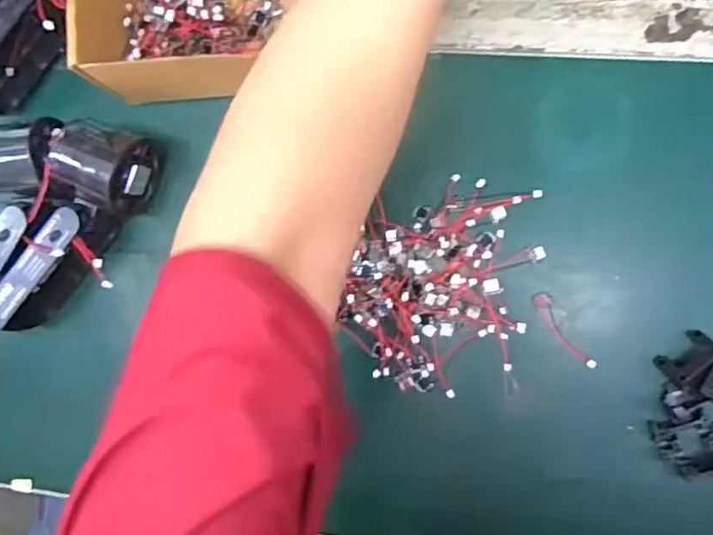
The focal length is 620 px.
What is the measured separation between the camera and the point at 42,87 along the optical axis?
49.0cm

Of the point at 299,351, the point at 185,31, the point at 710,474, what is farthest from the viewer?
the point at 185,31

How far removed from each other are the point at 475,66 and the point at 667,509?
32.3 cm

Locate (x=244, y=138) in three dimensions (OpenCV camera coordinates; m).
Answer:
(-0.049, -0.056, 0.273)

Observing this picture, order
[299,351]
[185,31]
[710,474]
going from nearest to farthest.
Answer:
[299,351] < [710,474] < [185,31]

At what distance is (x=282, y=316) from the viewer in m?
0.246

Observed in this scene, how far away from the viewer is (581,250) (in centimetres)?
41.5

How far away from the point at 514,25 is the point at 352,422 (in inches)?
11.61

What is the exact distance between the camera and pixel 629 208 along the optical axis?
0.411m

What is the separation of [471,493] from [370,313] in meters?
0.140

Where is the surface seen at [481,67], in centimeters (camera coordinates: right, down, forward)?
(8.7, -13.8, 42.8)

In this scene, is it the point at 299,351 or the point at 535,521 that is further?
the point at 535,521

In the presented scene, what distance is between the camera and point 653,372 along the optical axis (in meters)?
0.408

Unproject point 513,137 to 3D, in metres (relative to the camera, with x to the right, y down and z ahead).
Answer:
(0.108, -0.089, 0.423)

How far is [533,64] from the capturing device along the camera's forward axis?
422 millimetres

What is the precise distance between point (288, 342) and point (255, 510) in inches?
2.45

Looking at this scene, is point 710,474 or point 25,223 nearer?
point 710,474

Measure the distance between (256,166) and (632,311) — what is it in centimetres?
27.9

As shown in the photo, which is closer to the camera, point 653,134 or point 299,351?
point 299,351

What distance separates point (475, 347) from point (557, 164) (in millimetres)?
136

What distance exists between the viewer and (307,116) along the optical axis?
10.65 inches

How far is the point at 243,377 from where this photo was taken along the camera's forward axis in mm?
227

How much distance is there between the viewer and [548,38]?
1.375 ft
